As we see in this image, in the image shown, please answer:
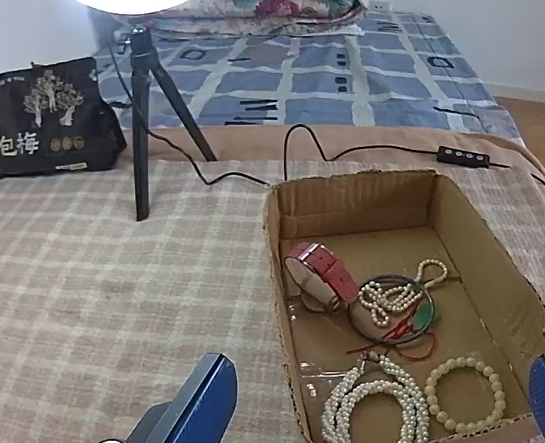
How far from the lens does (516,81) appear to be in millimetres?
1549

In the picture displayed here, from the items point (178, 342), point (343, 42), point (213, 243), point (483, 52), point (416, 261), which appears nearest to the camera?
point (178, 342)

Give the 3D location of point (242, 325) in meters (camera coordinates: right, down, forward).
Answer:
(-0.026, 0.082, 0.357)

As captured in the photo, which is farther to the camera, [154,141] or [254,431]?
[154,141]

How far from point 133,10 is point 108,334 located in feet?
1.01

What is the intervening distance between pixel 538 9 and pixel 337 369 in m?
1.66

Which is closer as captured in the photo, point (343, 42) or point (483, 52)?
point (343, 42)

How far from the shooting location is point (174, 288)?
39.6cm

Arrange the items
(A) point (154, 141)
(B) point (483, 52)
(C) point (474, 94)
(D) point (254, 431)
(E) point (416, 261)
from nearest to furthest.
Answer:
(D) point (254, 431) < (E) point (416, 261) < (A) point (154, 141) < (C) point (474, 94) < (B) point (483, 52)

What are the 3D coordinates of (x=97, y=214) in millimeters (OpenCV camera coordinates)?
(-204, -9, 498)

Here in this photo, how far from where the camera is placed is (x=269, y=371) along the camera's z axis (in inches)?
12.62

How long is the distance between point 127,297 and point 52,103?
12.21 inches

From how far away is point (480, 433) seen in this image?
20.4cm

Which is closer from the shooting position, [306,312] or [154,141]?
[306,312]

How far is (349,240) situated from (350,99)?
411 mm

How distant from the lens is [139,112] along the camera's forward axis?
0.47 metres

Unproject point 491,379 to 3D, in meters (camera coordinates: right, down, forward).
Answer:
(0.149, 0.112, 0.278)

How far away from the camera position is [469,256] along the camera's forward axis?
0.36 metres

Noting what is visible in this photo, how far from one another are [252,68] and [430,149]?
489 mm

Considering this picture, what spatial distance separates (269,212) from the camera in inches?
14.97

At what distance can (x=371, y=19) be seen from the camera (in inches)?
52.13

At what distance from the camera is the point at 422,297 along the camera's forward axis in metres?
0.36

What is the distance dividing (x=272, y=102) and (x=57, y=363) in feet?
1.82
